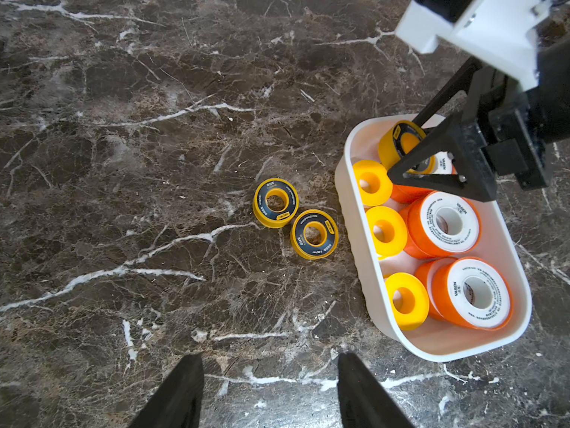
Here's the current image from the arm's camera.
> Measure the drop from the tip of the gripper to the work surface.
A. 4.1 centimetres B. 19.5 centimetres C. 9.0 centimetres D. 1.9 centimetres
B.
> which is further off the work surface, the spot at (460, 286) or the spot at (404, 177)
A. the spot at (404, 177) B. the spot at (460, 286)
A.
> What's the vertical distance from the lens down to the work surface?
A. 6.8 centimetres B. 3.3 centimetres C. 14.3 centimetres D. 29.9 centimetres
D.
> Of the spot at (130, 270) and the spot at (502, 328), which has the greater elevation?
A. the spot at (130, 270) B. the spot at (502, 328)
B.
